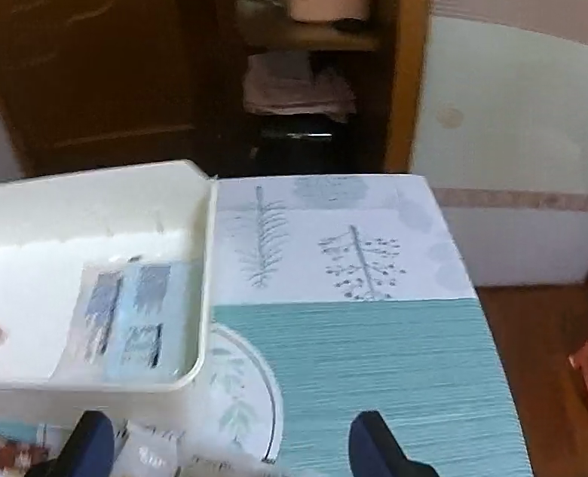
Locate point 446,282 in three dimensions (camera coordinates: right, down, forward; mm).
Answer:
(152, 40, 440)

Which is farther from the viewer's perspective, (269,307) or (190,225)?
(190,225)

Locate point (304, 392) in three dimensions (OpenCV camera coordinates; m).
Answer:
(0.010, 0.121, 0.351)

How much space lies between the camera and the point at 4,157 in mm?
1464

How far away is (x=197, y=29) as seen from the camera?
1.35 metres

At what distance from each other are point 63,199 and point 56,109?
1275 mm

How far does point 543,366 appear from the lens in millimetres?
1119

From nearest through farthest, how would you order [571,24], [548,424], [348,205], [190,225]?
1. [190,225]
2. [348,205]
3. [571,24]
4. [548,424]

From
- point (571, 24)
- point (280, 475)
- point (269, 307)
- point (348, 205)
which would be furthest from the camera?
point (571, 24)

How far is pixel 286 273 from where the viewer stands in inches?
17.53

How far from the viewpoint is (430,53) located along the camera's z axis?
824 millimetres

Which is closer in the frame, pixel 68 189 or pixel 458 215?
pixel 68 189

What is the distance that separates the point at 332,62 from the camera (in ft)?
4.25

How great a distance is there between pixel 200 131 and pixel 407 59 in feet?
3.19

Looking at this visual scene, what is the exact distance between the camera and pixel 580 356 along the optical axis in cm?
107.9

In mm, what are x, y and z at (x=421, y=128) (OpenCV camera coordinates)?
(272, -237, 941)

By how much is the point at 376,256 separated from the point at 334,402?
168 millimetres

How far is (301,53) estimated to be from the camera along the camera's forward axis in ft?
4.35

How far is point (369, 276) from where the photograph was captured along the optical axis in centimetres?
44.4

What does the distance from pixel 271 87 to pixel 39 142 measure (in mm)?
977

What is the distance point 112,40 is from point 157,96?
25.7cm

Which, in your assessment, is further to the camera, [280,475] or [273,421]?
[273,421]

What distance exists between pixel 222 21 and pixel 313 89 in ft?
1.36
